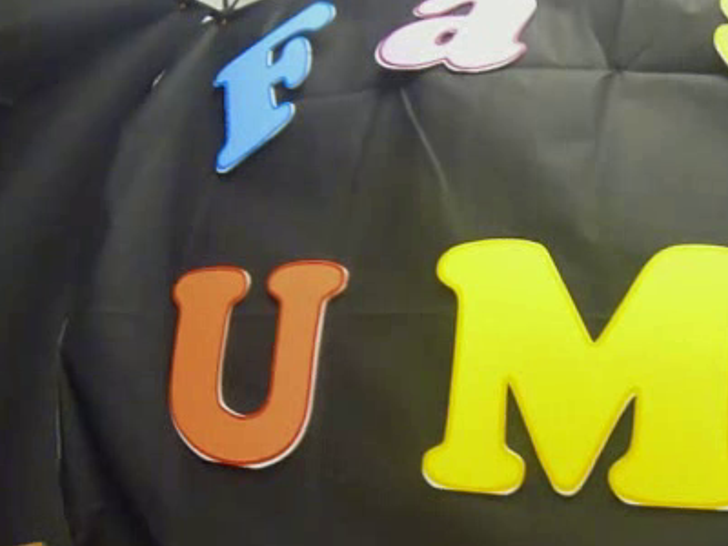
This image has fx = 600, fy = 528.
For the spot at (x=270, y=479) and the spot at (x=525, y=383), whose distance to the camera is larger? The spot at (x=270, y=479)
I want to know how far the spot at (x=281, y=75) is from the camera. 104.6 cm
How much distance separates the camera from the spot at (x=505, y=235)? 71.7 cm
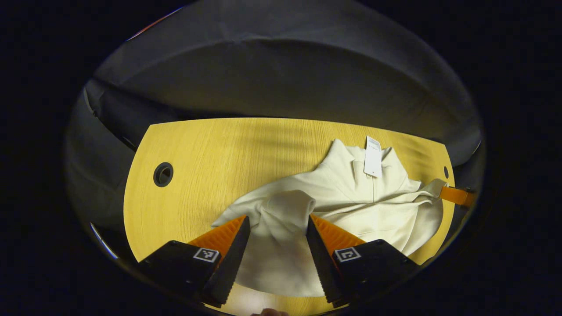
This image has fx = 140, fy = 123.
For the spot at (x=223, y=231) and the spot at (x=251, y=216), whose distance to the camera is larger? The spot at (x=251, y=216)
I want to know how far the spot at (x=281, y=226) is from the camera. 15.9 cm
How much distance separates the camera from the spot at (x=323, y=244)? 8.8 cm
